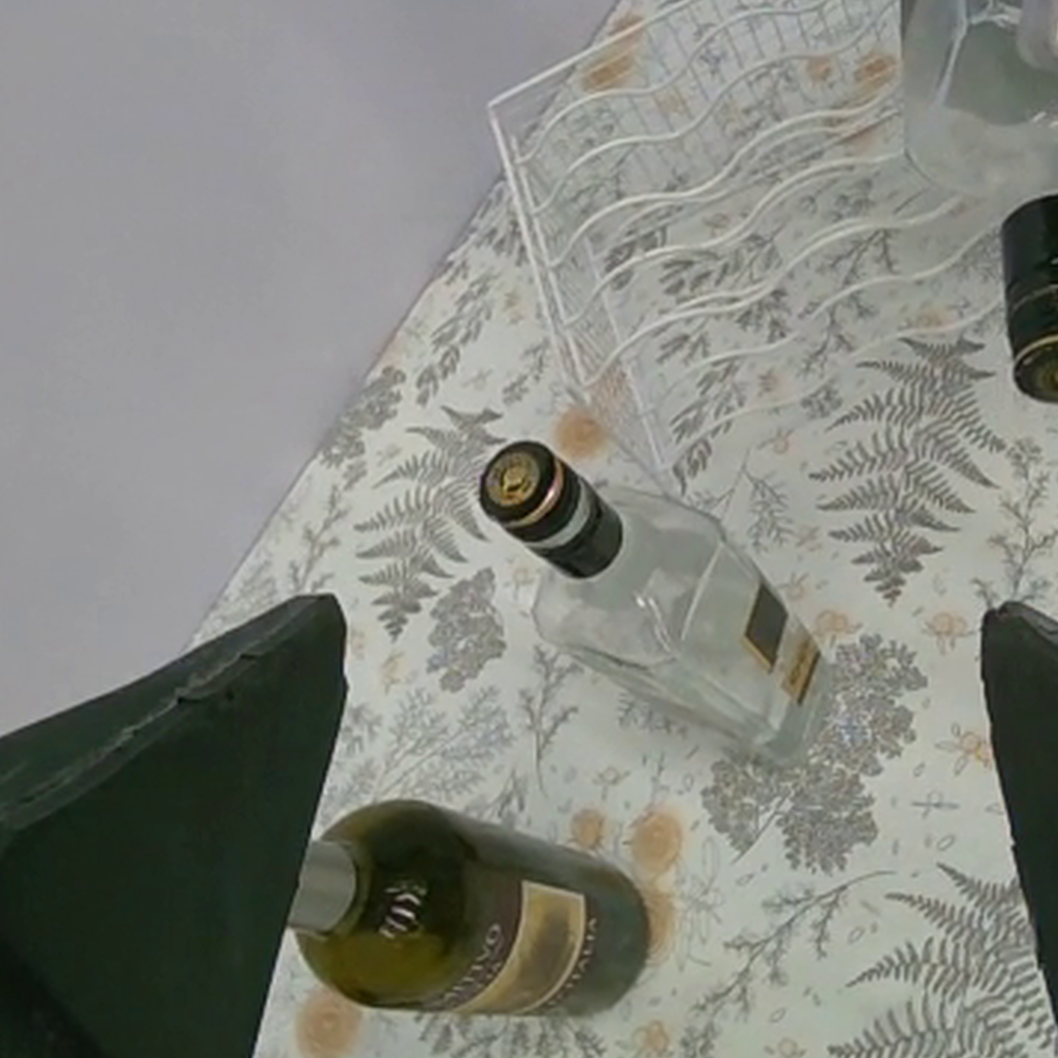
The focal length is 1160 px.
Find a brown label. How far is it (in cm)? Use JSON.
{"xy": [537, 929], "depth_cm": 45.5}
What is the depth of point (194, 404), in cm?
69.0
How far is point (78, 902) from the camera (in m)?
0.083
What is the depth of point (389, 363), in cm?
79.6
